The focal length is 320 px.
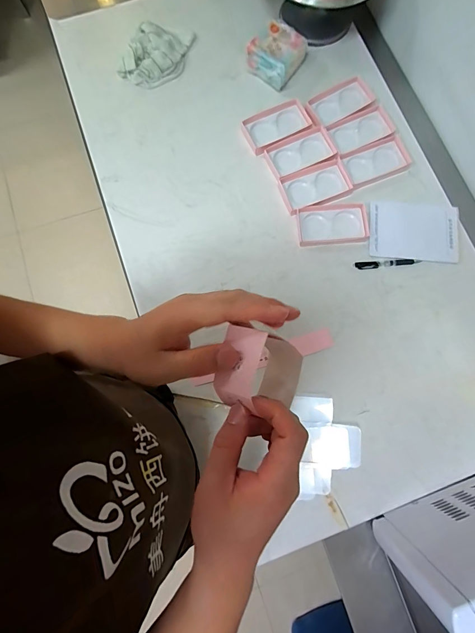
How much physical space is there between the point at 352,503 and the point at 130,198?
0.77 m

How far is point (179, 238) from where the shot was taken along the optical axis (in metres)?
0.70

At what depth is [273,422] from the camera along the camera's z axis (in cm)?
24.2

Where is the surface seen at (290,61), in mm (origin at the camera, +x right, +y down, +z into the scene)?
(123, -581, 742)

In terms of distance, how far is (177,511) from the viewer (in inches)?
14.37

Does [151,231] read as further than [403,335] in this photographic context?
Yes

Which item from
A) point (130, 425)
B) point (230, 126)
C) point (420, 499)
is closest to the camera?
point (130, 425)

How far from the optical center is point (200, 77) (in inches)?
31.65

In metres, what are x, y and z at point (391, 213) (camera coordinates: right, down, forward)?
(0.337, -0.224, 0.692)

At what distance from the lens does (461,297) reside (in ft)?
2.15

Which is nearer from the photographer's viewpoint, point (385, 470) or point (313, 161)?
point (385, 470)

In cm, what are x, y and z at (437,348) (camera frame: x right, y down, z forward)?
(40.7, 6.6, 63.7)

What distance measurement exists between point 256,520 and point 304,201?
0.62 meters

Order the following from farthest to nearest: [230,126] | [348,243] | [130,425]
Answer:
[230,126]
[348,243]
[130,425]

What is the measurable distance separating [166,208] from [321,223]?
1.120ft

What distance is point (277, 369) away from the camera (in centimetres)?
31.0

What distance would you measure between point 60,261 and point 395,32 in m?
1.65

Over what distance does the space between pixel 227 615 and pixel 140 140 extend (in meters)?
0.84

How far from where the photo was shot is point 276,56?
0.75 m

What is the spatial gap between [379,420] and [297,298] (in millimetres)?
279

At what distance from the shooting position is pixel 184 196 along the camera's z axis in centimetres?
72.6

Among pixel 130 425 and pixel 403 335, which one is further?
pixel 403 335

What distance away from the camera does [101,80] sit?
0.80 m
